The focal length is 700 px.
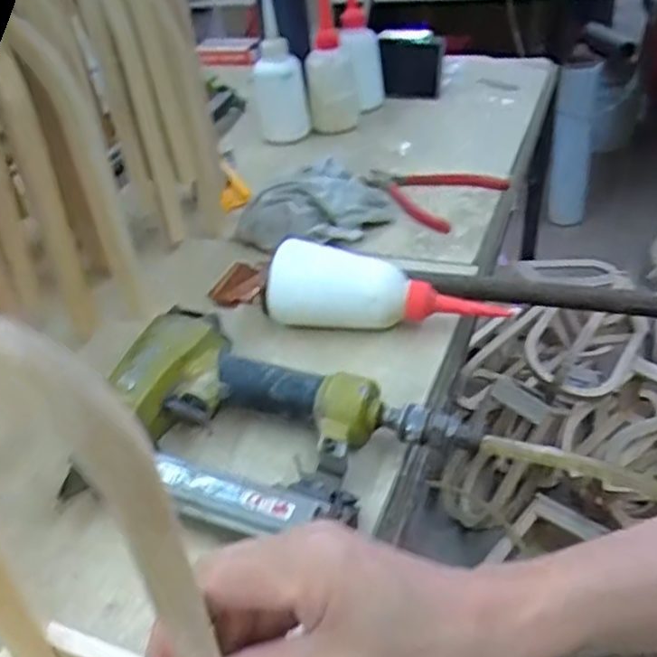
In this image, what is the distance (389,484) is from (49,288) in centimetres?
29.6

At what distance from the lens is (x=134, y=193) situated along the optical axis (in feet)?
2.069

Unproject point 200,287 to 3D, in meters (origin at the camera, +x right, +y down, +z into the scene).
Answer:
(-0.114, -0.036, 0.621)

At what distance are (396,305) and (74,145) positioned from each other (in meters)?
0.259

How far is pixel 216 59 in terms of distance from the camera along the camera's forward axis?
4.223 ft

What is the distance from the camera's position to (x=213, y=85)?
1.006 meters

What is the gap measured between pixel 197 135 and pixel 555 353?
929mm

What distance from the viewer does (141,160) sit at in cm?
62.5

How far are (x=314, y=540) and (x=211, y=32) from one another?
1.227 m

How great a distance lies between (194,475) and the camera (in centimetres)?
40.0

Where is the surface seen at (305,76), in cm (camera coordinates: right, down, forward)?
(-3.0, -32.4, 89.9)

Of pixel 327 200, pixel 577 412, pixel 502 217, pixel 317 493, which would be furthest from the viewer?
pixel 577 412

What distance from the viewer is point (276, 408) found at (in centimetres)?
44.4

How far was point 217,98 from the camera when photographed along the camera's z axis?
993 millimetres

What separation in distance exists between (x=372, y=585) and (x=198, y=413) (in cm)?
23.1

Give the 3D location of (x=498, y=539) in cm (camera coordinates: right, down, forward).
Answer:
(29.1, 36.2, 118.5)

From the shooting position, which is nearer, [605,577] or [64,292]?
[605,577]

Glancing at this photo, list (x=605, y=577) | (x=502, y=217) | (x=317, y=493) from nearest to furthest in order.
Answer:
(x=605, y=577) → (x=317, y=493) → (x=502, y=217)

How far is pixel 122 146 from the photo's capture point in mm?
611

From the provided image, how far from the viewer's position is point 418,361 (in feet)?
1.680

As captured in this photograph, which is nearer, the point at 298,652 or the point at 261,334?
the point at 298,652

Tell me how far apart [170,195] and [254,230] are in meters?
0.086

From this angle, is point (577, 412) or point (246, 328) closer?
point (246, 328)
